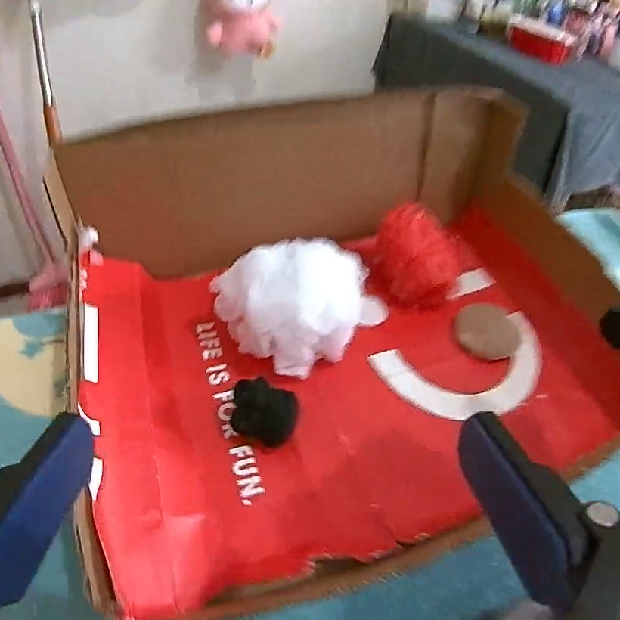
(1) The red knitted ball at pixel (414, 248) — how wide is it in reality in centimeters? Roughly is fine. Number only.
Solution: 6
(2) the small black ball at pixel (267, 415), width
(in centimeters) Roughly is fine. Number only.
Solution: 4
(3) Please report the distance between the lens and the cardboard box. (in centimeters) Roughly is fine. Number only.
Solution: 33
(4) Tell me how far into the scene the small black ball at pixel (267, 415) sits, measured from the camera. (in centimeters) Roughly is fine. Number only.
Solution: 26
